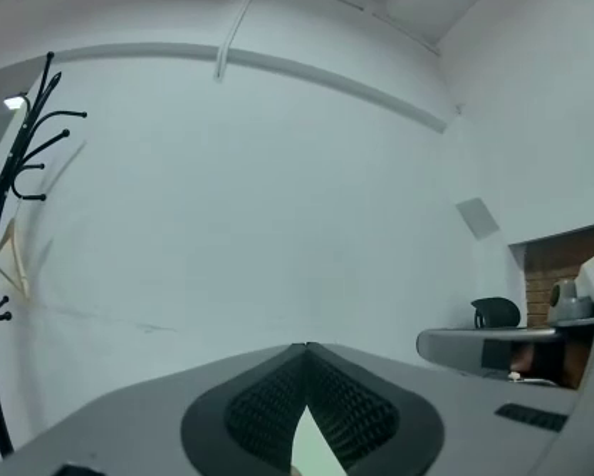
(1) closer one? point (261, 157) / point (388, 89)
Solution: Point (261, 157)
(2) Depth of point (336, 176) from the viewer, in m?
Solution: 0.80 m
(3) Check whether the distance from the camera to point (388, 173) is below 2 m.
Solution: Yep
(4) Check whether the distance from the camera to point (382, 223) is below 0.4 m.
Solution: Nope
